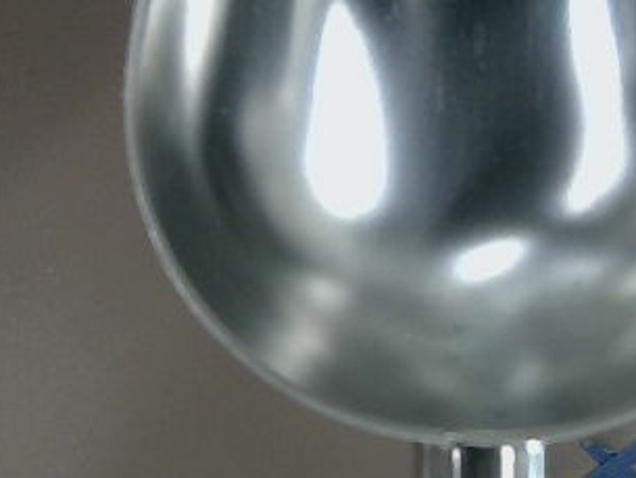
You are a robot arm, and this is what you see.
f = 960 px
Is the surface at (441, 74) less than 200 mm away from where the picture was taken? yep
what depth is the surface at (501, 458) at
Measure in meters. 0.109 m
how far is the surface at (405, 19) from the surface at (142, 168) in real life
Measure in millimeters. 46 mm
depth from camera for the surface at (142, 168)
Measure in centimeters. 13.4 cm
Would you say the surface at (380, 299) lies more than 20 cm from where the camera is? nope
